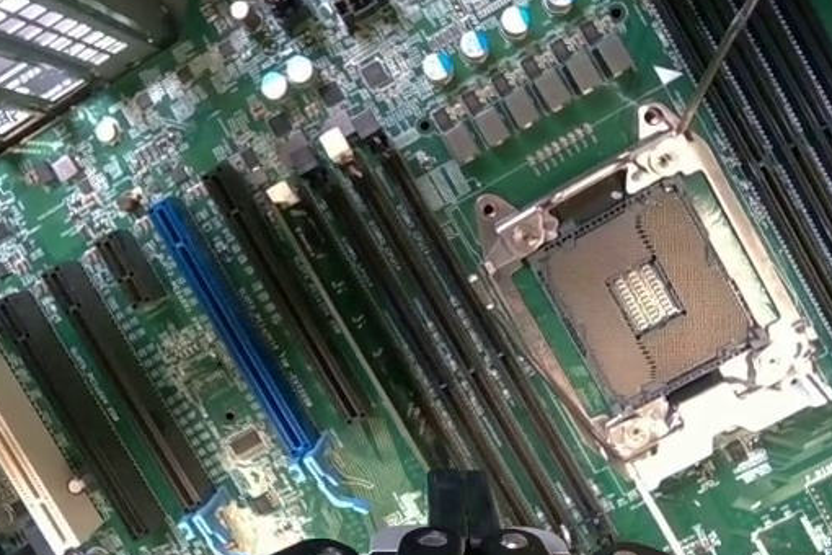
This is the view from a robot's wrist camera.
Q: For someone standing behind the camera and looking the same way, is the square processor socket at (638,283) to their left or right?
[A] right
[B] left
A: A
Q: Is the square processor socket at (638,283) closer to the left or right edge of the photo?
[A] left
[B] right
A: B
